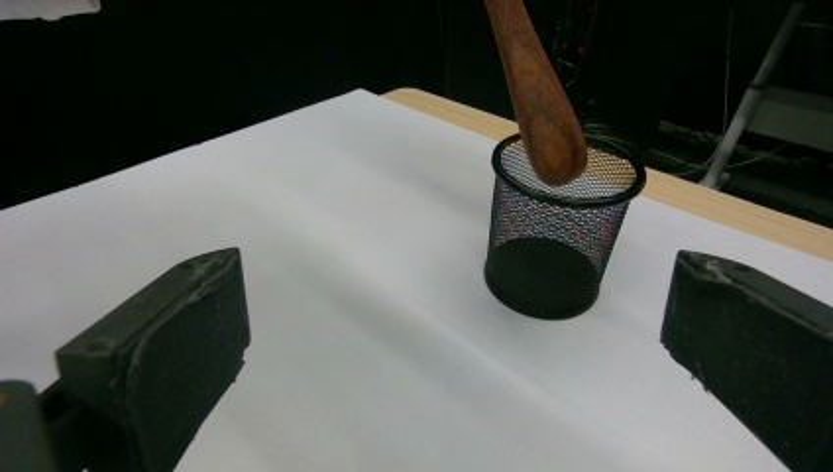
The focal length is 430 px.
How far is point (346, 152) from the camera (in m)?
0.475
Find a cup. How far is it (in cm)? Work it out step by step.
Pixel: (556, 221)
Edges: (492, 221), (617, 232)
Apparent span = √((617 − 492)² + (232 − 221)²) = 125 px
Actual span ≈ 7.3 cm
Depth = focal length × actual span / apparent span = 430 × 7.3 / 125 = 25.1 cm
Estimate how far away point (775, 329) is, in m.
0.063
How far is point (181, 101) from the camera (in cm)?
76.1
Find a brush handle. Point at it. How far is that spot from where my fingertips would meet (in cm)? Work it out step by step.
Where the fingertips would meet: at (449, 260), depth ≈ 11.2 cm
Brush handle: at (545, 113), depth ≈ 20.0 cm
Forward = object depth − fingertip depth = 20.0 − 11.2 = 8.8 cm
Right of the fingertips ≈ 5.2 cm
Down from the fingertips ≈ -6.4 cm
Total distance = √(forward² + right² + down²) = √(8.8² + 5.2² + (-6.4)²) = 12.1 cm
